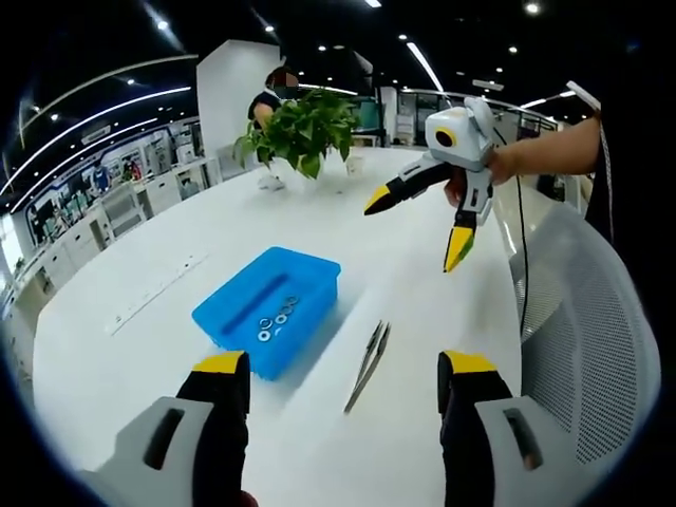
**Is the spot at (x=175, y=235) in front of the spot at (x=233, y=200), as seen from the camera? (Y/N)**
Y

**Say how far the spot at (x=397, y=107) is from the spot at (x=203, y=213).**
roughly 679.9 cm

**Depth reading at the spot at (x=397, y=107)?**
roughly 549.6 cm

**Which one's further back, the spot at (x=203, y=213) or the spot at (x=420, y=326)?**
the spot at (x=203, y=213)

**the depth at the spot at (x=233, y=318)?**
roughly 27.1 cm

**How far off is the spot at (x=335, y=375) from whoever took this picture?**
roughly 21.1 cm

